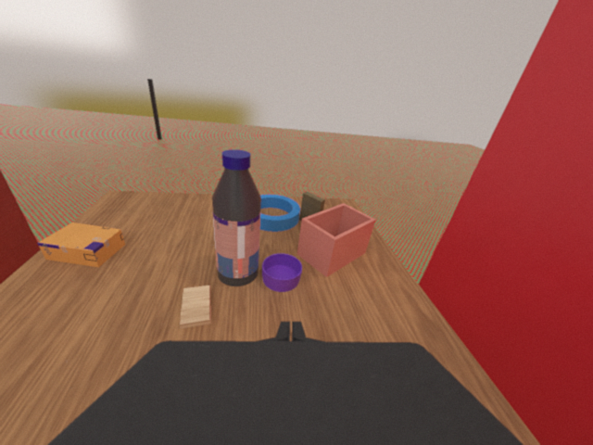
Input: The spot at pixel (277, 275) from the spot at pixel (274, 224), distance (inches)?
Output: Roughly 4.6 inches
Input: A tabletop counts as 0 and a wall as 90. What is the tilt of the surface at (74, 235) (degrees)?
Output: Roughly 0 deg
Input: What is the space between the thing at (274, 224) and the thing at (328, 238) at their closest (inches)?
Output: Roughly 2.5 inches
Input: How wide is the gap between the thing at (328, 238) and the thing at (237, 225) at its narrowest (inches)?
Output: Roughly 2.8 inches
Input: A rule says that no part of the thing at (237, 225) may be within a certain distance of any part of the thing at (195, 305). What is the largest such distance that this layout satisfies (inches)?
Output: Roughly 0.7 inches
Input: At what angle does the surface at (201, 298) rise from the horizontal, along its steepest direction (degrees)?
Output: Roughly 0 deg
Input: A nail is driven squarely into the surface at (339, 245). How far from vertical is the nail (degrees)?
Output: Roughly 90 deg
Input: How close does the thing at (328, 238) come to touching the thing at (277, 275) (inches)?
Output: Roughly 1.1 inches
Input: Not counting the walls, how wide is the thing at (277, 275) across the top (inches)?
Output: Roughly 2.0 inches
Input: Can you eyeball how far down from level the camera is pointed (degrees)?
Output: Roughly 31 deg
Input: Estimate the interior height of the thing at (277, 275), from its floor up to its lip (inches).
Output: Roughly 0.8 inches
